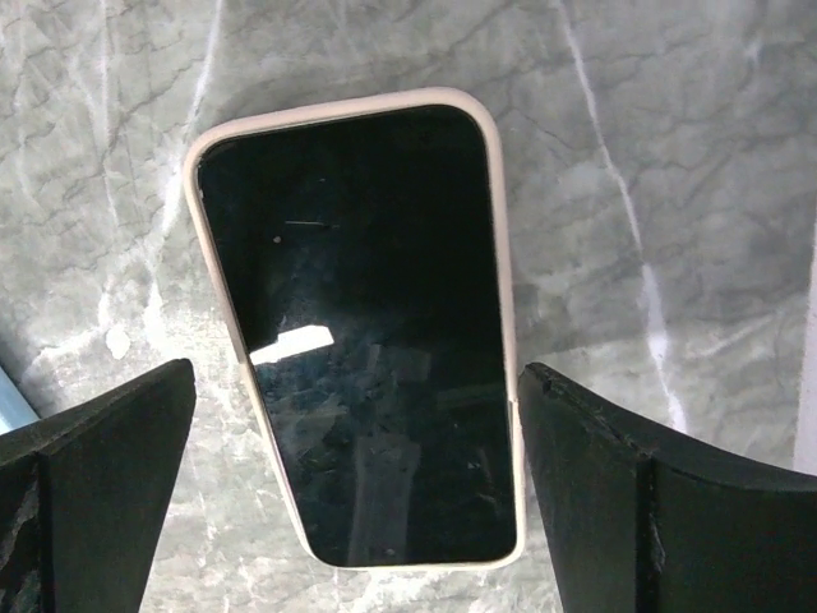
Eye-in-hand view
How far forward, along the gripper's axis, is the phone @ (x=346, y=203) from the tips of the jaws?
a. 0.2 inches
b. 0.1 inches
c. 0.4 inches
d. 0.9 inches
d. 0.9 inches
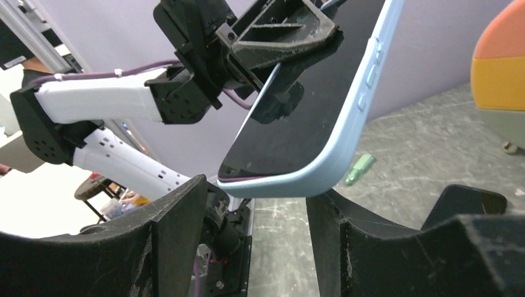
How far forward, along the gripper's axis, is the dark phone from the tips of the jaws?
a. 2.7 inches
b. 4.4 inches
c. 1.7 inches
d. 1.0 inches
b. 4.4 inches
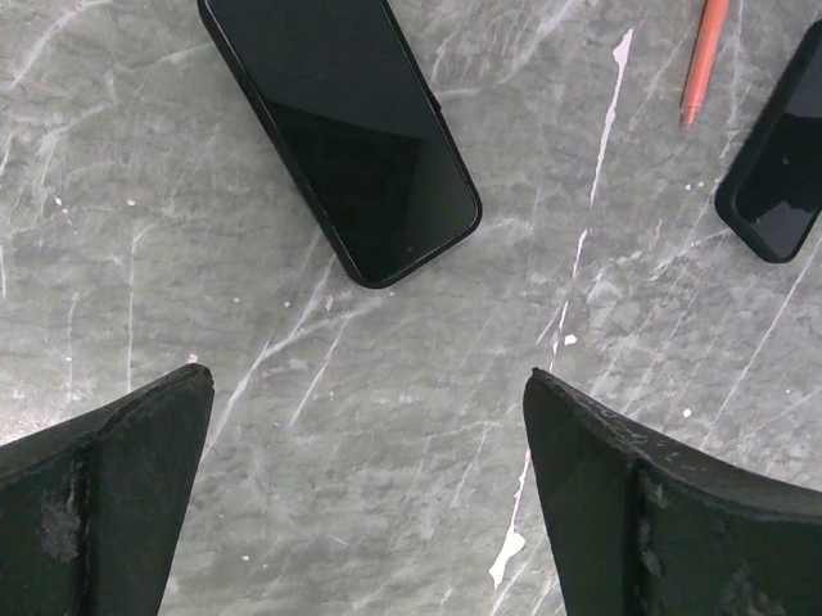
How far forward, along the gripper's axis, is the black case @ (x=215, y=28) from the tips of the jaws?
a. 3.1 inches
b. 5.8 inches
b. 5.8 inches
